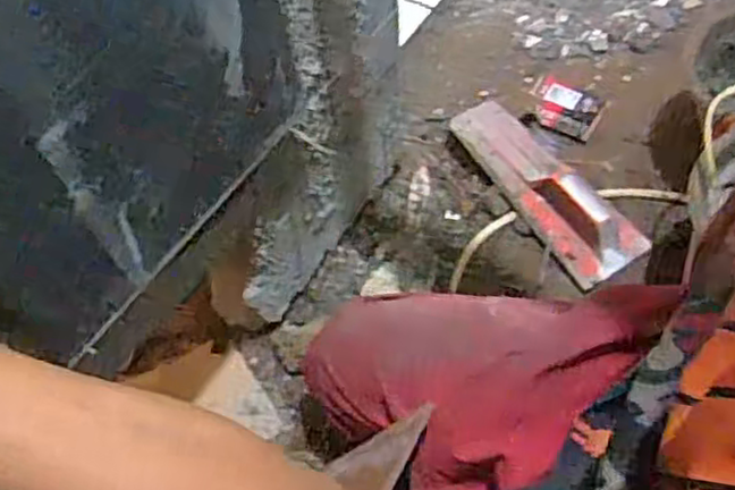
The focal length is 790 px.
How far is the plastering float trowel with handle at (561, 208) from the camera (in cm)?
101.6
